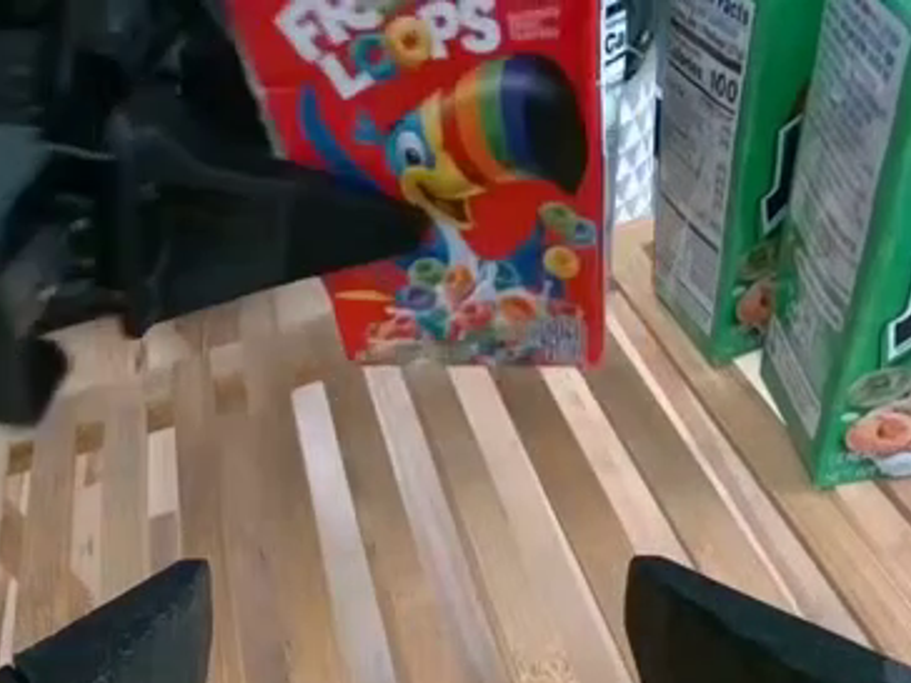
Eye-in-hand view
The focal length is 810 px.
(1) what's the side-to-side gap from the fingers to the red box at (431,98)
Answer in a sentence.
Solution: The off-center distance of the red box at (431,98) from the gripper centerline is 0.008 meters to the right.
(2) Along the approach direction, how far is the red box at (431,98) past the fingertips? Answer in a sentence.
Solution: Looking down the gripper's axis, the fingertips are behind the red box at (431,98) by 0.103 meters.
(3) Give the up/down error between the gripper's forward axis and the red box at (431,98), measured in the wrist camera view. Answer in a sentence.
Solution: In the gripper's own frame, the red box at (431,98)'s up/down displacement from the approach line is 0.066 meters up.
